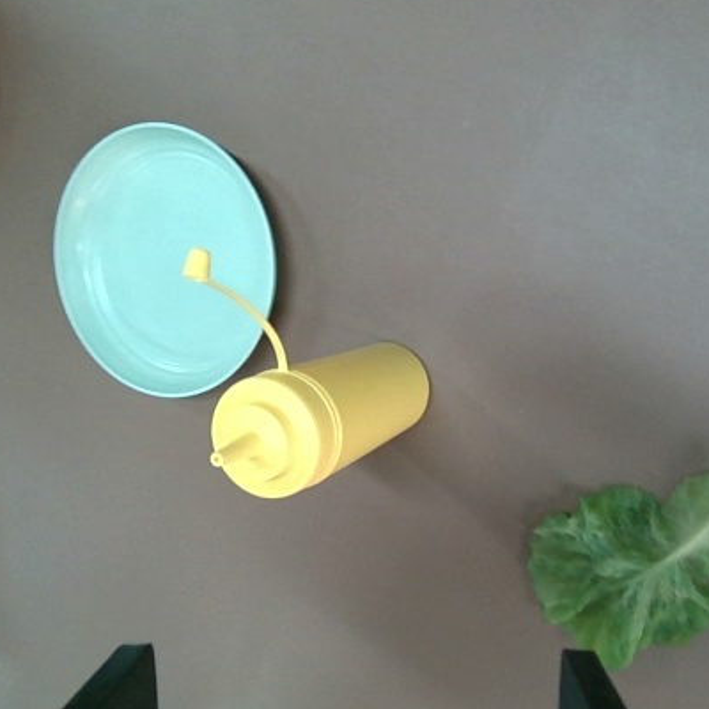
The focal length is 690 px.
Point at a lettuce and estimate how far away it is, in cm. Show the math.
Position in the image: (647, 562)
Edges: (633, 486), (694, 635)
Size in pixels = sqrt((694 - 633)**2 + (635 - 486)**2) = 161 px
Actual size ~ 10.6 cm
Distance from the camera = focal length * actual size / size in pixels = 690 * 10.6 / 161 = 45.4 cm
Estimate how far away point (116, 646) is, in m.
0.636
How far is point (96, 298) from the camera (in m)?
0.550
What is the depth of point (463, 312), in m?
0.458
